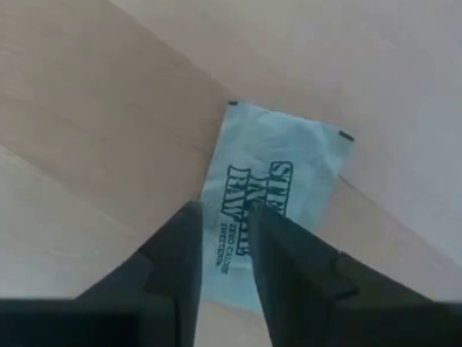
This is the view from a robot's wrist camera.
> For the fingers to point straight at the pale Stevia sachet at (268, 196), how much horizontal and vertical travel is needed in cm?
Right 1.1 centimeters, then up 0.8 centimeters
> Tell me how far into the scene the pale Stevia sachet at (268, 196) sits, measured from the camera.
a. 7.1 centimeters
b. 10.4 centimeters
b.
